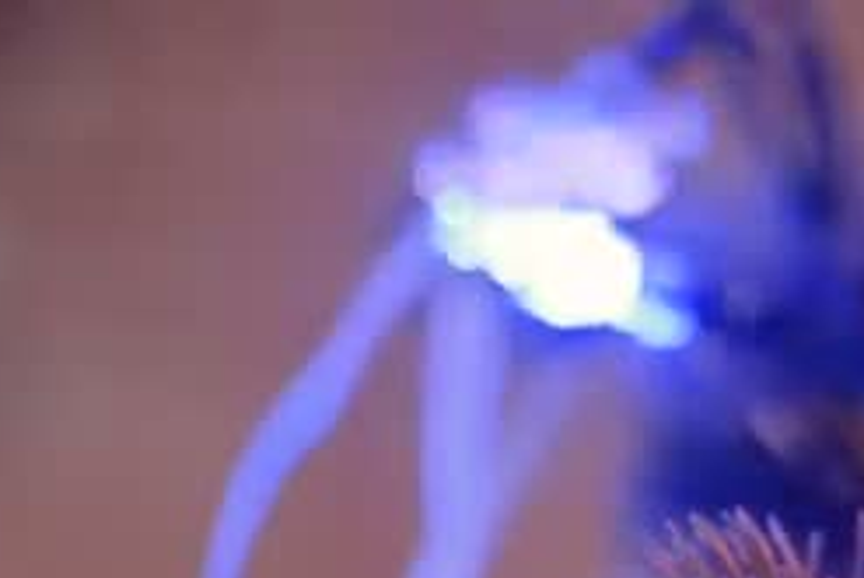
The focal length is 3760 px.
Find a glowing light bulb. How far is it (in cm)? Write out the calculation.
Location: (564, 194)
Edge pixels: (557, 85), (575, 327)
Span in the image = √((575 − 557)² + (327 − 85)²) = 243 px
Actual span ≈ 2.7 cm
Depth = focal length × actual span / span in the image = 3760 × 2.7 / 243 = 41.8 cm
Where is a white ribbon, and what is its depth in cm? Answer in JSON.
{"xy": [456, 481], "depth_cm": 44.2}
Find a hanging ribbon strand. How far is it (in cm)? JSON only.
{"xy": [306, 425], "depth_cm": 45.3}
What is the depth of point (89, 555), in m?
0.53
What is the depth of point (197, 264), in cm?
54.1
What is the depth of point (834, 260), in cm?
42.6
